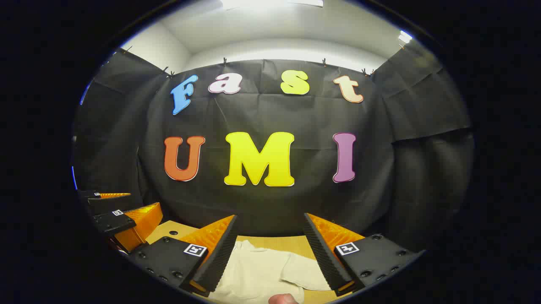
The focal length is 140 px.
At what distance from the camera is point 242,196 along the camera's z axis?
65.8 cm

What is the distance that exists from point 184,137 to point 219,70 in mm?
596

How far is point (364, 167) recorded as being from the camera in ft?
2.222

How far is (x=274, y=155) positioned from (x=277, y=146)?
0.051m

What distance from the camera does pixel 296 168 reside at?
679 mm

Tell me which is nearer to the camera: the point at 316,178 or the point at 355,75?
the point at 316,178

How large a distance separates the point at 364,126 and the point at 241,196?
2.885 feet

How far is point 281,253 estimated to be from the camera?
44.0 centimetres

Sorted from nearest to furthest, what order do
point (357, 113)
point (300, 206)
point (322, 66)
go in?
point (300, 206), point (357, 113), point (322, 66)

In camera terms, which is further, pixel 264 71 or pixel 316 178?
pixel 264 71

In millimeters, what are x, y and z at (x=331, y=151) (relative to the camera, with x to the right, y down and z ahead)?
(331, -21, 691)

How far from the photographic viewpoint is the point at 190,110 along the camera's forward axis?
707 millimetres

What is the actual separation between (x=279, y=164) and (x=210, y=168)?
0.364 m

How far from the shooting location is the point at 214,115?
712mm

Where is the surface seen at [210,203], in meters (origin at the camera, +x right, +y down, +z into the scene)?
(-0.329, 0.297, 0.648)

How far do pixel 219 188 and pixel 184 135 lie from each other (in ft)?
1.379

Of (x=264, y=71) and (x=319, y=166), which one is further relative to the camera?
(x=264, y=71)

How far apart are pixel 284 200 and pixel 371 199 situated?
22.12 inches

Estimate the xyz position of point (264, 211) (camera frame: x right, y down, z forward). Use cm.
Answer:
(-3.6, 32.9, 65.1)

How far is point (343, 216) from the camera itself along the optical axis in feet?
2.131

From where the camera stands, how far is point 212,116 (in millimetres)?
710

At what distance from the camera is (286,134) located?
0.703 m

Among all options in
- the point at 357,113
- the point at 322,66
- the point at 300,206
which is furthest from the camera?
the point at 322,66
